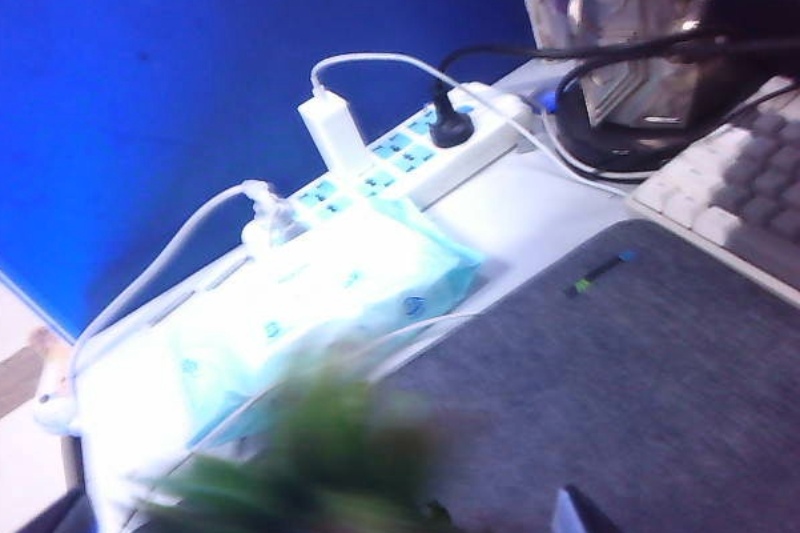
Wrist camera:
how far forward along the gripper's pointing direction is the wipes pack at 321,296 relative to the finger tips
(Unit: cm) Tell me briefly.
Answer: Around 28 cm forward.
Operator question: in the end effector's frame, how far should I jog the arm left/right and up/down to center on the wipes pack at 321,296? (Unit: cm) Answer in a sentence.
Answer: Move the gripper 4 cm to the left and 16 cm down.
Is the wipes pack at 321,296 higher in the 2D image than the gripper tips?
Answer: Yes.
